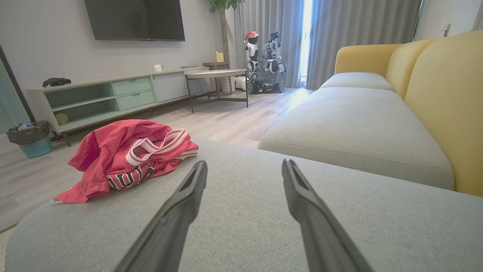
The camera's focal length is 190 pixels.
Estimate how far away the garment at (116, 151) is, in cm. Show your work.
True size ≈ 13.7 cm
Endpoints: (106, 125), (131, 186)
Size in the image = √((131 - 106)² + (186 - 125)²) = 66 px
Distance = focal length × true size / size in the image = 190 × 13.7 / 66 = 39.4 cm
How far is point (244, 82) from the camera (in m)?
3.56
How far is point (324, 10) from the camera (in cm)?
296.8
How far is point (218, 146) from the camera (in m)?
0.53
